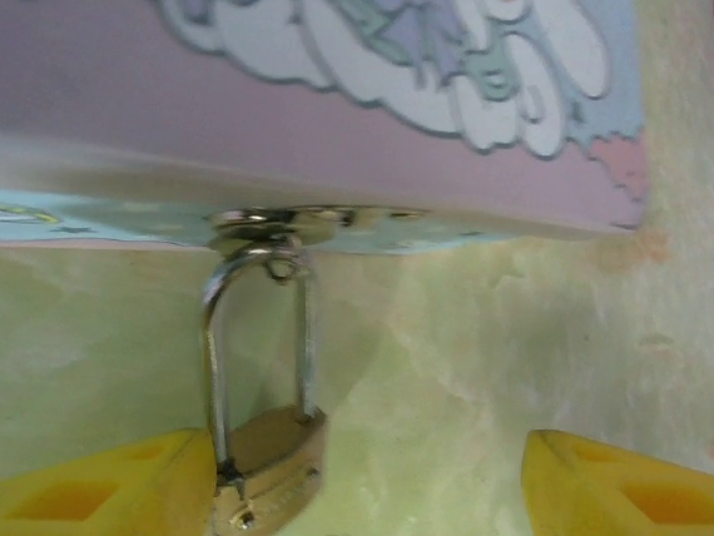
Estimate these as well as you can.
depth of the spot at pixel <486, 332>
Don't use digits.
One hundred ninety-seven millimetres.
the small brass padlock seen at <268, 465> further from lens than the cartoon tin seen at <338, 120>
Yes.
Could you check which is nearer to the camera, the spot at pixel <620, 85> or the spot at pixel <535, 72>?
The spot at pixel <535, 72>.
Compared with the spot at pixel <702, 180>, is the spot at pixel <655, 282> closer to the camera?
Yes.
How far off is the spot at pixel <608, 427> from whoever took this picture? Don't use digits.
Two hundred sixty-eight millimetres.
